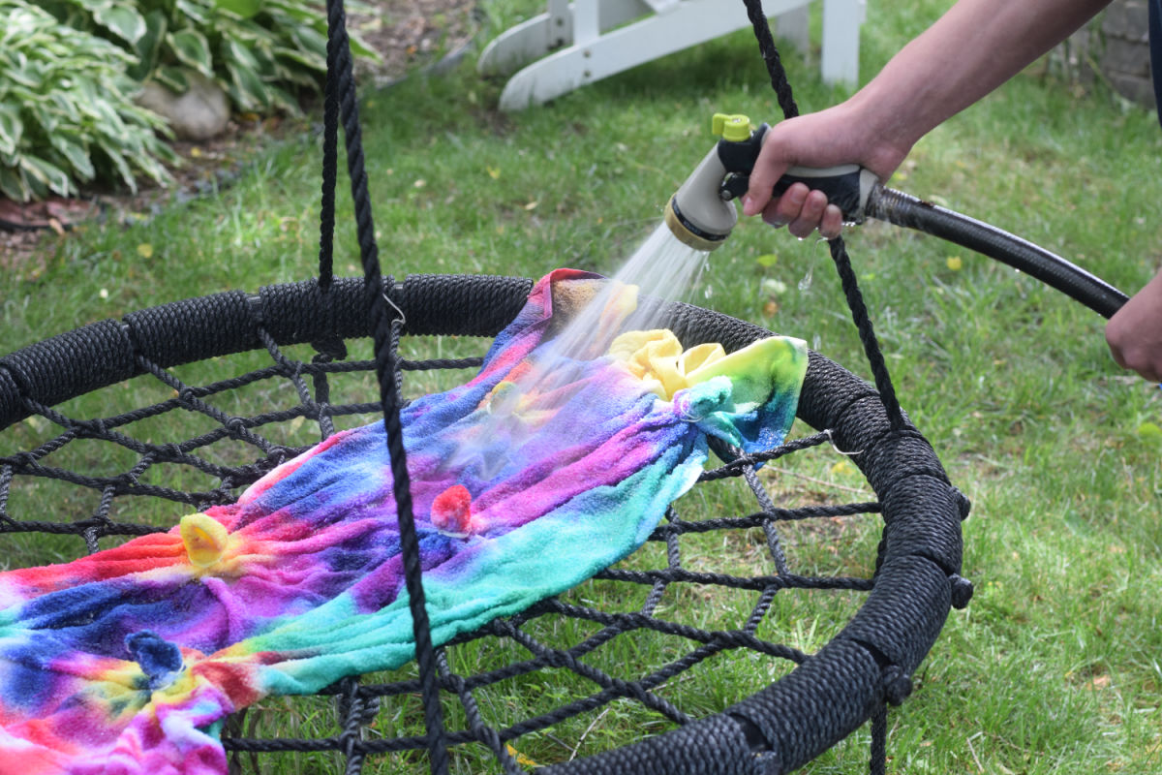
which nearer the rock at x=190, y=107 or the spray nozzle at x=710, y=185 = spray nozzle
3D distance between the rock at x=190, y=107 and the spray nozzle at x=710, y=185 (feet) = 5.4
